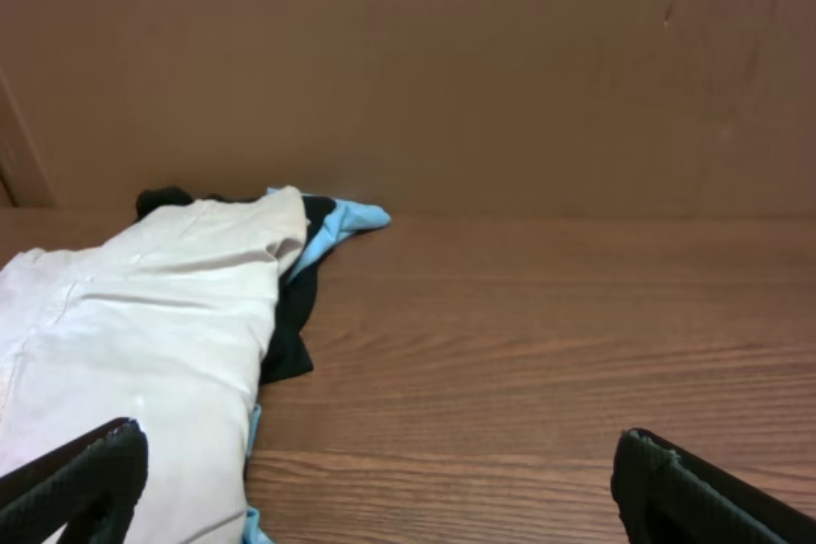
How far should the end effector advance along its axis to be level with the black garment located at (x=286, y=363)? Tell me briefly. 22.4 cm ahead.
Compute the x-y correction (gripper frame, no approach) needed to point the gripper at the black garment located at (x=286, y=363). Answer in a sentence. The gripper should go 7.3 cm left and 14.5 cm down.
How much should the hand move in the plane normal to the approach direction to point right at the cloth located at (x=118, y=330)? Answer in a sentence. In the gripper's own frame, pointing the fingers straight at the cloth located at (x=118, y=330) calls for a shift of 17.5 cm left and 10.2 cm down.
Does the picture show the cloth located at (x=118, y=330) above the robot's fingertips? Yes.
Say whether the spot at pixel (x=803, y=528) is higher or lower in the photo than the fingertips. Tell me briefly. The spot at pixel (x=803, y=528) is lower in the photo.
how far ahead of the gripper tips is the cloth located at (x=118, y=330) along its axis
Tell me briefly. 20.1 cm.
